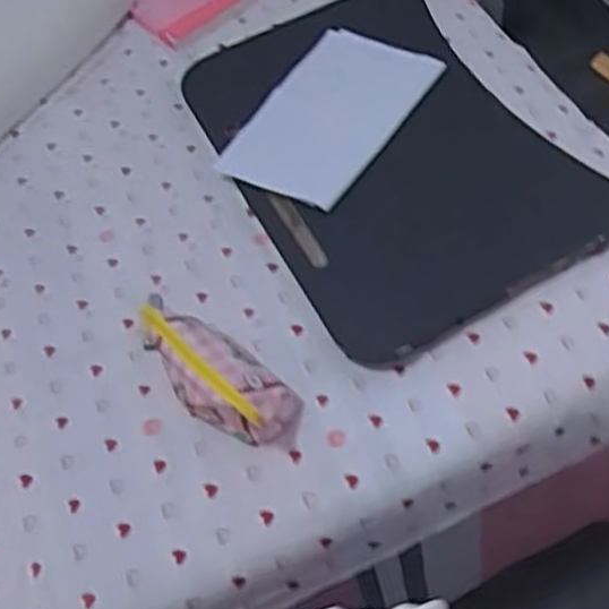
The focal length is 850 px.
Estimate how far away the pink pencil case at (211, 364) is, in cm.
90.3
